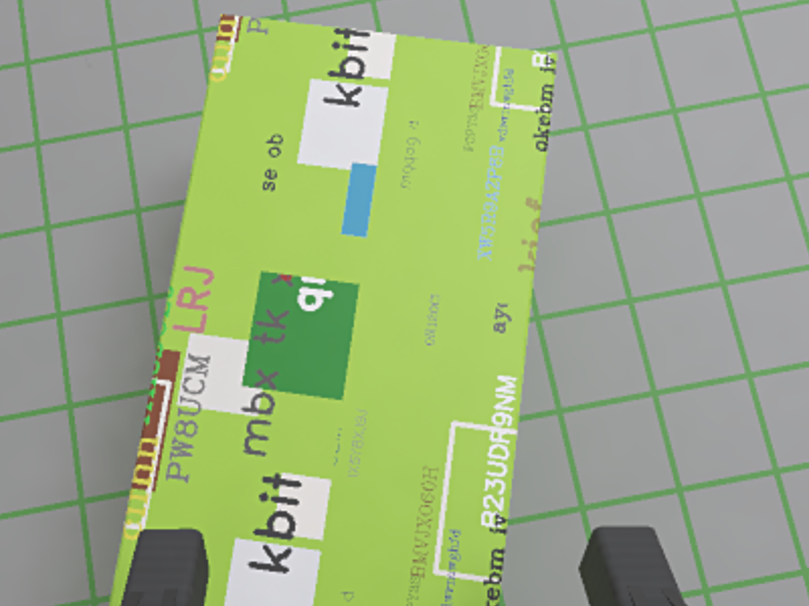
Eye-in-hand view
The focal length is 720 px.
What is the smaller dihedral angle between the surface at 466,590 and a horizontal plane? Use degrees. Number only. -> 0
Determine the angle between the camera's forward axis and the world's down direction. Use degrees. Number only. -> 14
